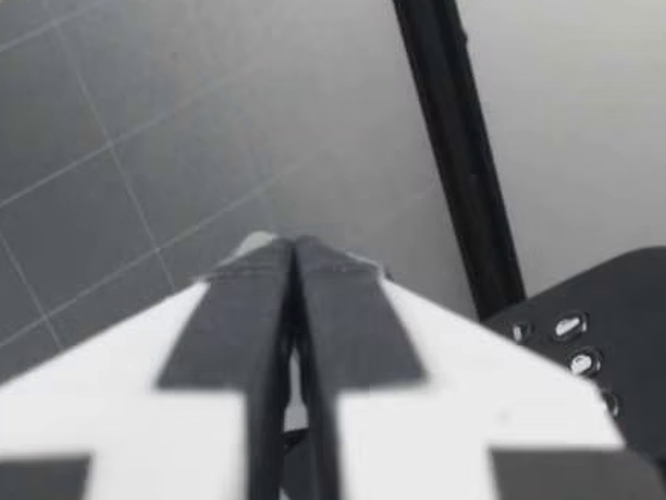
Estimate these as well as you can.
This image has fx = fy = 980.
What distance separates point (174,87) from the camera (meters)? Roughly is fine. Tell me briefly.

In camera coordinates, point (174,87) has a depth of 0.36 meters.

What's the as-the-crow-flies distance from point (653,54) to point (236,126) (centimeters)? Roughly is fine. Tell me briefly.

Straight-line distance, point (653,54) to point (236,126): 16 centimeters.

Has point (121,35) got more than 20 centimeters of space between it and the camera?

yes

